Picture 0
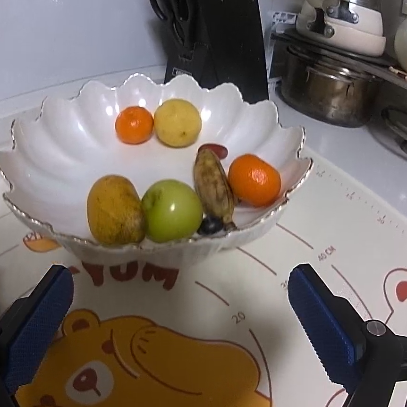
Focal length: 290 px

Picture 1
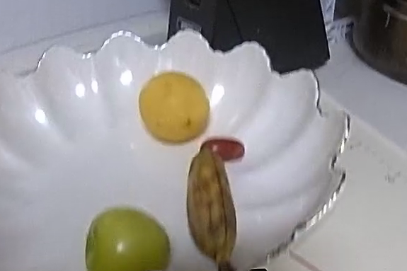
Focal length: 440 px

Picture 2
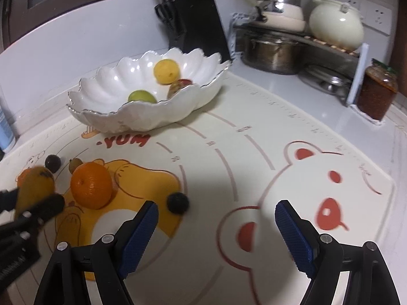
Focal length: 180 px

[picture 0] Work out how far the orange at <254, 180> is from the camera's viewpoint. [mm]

231

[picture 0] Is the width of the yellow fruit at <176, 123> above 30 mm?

Yes

